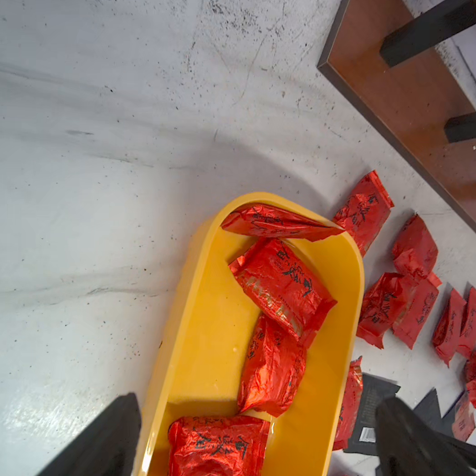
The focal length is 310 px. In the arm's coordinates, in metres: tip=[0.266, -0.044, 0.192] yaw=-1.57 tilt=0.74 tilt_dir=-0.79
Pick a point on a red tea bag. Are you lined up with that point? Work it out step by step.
Red tea bag: at (273, 370)
Going straight down, the gripper lands at: (141, 313)
Offset right in the image ≈ 0.109 m
Offset up in the image ≈ -0.056 m
Image right, in the arm's axes = (cos(yaw), sin(yaw)) = (cos(-1.57), sin(-1.57)) = (0.001, -1.000)
Image up, in the arm's axes = (-sin(yaw), cos(yaw)) = (1.000, 0.001)
Move = offset right * image right + offset up * image up = 0.109 * (0.001, -1.000) + (-0.056) * (1.000, 0.001) = (-0.056, -0.109) m
New position = tip + move = (0.266, -0.044) + (-0.056, -0.109) = (0.210, -0.153) m
Distance to move = sqrt((-0.056)^2 + (-0.109)^2) = 0.123 m
Lined up (within 0.02 m)? 0.123 >= 0.02, so no
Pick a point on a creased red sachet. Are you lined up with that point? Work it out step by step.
Creased red sachet: at (365, 212)
Going straight down, the gripper lands at: (141, 313)
Offset right in the image ≈ 0.235 m
Offset up in the image ≈ 0.085 m
Image right, in the arm's axes = (cos(yaw), sin(yaw)) = (cos(-1.57), sin(-1.57)) = (0.001, -1.000)
Image up, in the arm's axes = (-sin(yaw), cos(yaw)) = (1.000, 0.001)
Move = offset right * image right + offset up * image up = 0.235 * (0.001, -1.000) + 0.085 * (1.000, 0.001) = (0.085, -0.235) m
New position = tip + move = (0.266, -0.044) + (0.085, -0.235) = (0.351, -0.279) m
Distance to move = sqrt(0.085^2 + (-0.235)^2) = 0.250 m
Lined up (within 0.02 m)? 0.250 >= 0.02, so no
